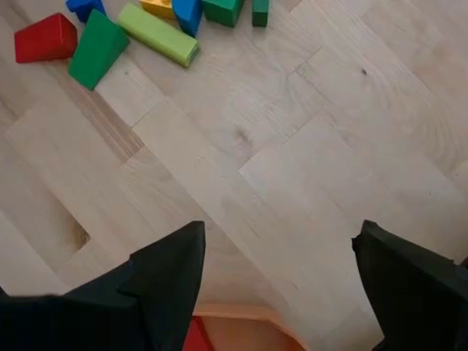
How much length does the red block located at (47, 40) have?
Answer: approximately 6.0 cm
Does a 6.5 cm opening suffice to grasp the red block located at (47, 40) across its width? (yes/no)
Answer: yes
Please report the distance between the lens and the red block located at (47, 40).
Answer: approximately 28.2 cm
